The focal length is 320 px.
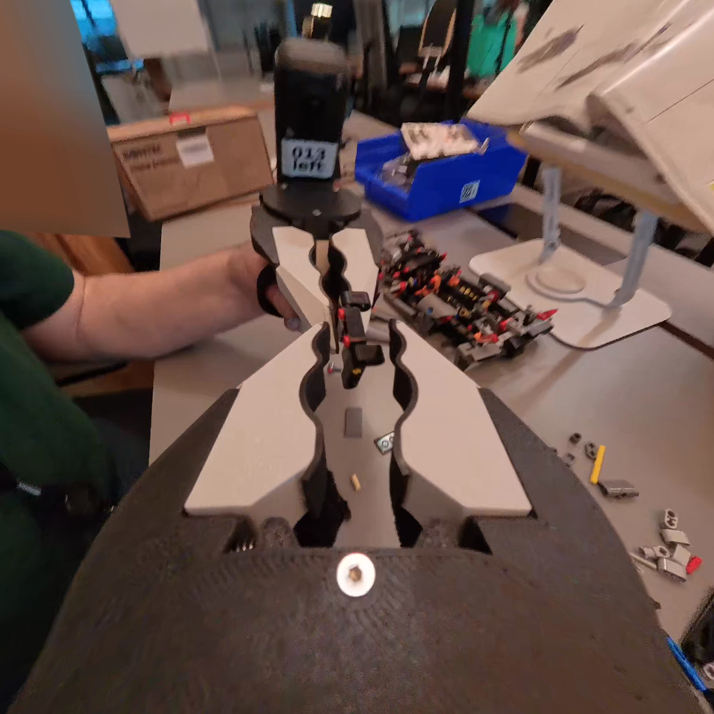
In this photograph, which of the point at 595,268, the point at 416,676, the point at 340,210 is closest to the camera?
the point at 416,676

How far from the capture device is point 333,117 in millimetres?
208

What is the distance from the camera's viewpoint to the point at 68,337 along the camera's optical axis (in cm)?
35.4

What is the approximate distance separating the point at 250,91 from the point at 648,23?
208.9cm

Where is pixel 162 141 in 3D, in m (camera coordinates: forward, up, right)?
(0.594, 0.402, -0.361)

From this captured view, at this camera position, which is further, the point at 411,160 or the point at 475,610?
the point at 411,160

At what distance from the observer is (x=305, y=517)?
10.10 inches

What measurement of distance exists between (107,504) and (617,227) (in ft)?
8.668

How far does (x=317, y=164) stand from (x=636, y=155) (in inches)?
10.98

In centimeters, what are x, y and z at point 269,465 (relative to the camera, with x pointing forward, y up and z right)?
(7.1, -2.4, -1.9)

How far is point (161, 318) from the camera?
0.350 metres

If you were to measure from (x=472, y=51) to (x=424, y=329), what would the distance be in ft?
10.309

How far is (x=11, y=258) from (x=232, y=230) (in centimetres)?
38.8

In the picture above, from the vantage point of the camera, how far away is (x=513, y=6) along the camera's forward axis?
1.813 meters

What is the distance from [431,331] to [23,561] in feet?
1.305

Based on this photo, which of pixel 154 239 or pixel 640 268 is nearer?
pixel 640 268

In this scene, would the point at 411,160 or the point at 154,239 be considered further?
the point at 154,239

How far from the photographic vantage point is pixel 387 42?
1336mm

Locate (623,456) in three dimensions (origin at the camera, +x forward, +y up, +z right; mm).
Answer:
(278, -87, 234)

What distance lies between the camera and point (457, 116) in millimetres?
989

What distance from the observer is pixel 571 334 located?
14.88 inches

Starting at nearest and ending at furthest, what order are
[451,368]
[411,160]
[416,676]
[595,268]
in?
[416,676], [451,368], [595,268], [411,160]

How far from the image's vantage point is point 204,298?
337 mm
